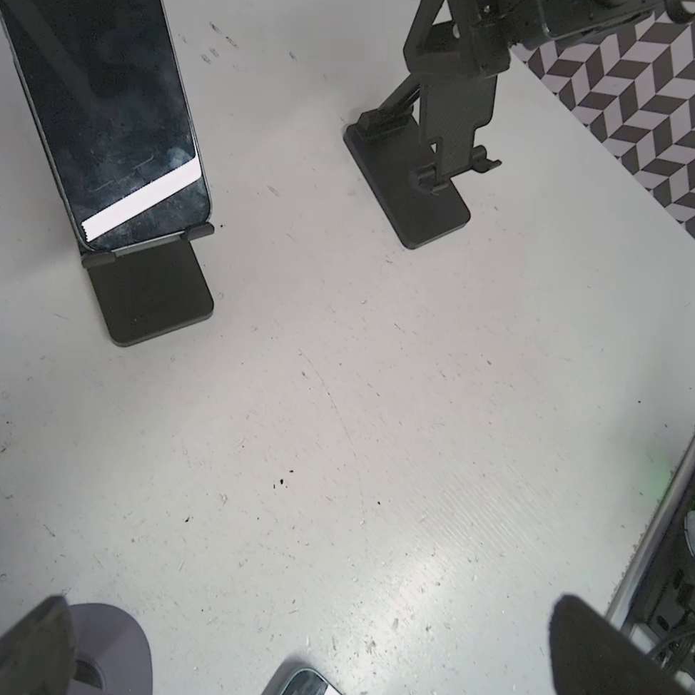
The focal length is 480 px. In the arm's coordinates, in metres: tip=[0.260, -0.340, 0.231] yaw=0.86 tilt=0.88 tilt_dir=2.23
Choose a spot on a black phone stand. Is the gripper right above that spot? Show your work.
Black phone stand: at (153, 293)
Where the gripper would land: (207, 565)
Error right in the image ≈ -0.047 m
Error up in the image ≈ 0.157 m
Image right, in the arm's axes = (cos(yaw), sin(yaw)) = (cos(0.86), sin(0.86)) = (0.652, 0.758)
Image up, in the arm's axes = (-sin(yaw), cos(yaw)) = (-0.758, 0.652)
Move = error right * image right + error up * image up = -0.047 * (0.652, 0.758) + 0.157 * (-0.758, 0.652) = (-0.150, 0.067) m
Target = tip + move = (0.260, -0.340) + (-0.150, 0.067) = (0.110, -0.273) m
Length of the move = sqrt((-0.150)^2 + 0.067^2) = 0.164 m
Lined up (within 0.02 m)? 0.164 >= 0.02, so no
